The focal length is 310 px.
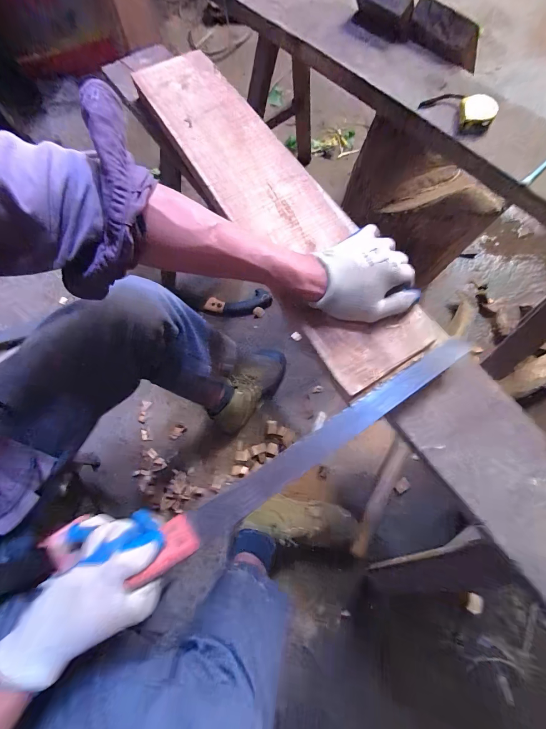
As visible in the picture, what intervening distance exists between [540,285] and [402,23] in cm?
80.0

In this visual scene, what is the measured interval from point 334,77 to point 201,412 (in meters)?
0.810

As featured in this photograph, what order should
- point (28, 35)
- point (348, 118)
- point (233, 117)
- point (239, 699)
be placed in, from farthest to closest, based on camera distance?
point (348, 118)
point (28, 35)
point (233, 117)
point (239, 699)

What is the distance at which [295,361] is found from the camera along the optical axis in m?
0.890

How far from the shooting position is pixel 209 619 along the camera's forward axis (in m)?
0.416

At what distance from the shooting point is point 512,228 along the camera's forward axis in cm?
105.9

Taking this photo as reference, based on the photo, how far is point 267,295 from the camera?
0.951 metres

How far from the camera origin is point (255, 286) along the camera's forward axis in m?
0.987

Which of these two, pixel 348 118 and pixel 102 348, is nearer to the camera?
pixel 102 348

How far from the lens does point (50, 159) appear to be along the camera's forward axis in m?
0.248

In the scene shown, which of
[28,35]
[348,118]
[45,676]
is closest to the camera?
[45,676]

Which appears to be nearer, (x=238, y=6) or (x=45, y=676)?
(x=45, y=676)

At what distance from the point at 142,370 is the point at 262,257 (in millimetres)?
268

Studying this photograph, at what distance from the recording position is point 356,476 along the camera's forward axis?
786mm

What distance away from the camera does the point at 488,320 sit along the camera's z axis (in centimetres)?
94.5

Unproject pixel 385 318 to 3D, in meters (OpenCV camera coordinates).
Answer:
(0.135, -0.056, 0.373)

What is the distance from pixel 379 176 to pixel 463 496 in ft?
2.176

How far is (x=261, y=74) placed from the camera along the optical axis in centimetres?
104.3

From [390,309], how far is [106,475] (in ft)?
2.521

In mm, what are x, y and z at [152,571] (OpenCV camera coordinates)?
(-109, 187, 282)

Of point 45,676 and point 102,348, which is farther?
point 102,348

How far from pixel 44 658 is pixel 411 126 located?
853 mm

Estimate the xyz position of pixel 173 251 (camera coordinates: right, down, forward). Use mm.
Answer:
(-99, -112, 310)
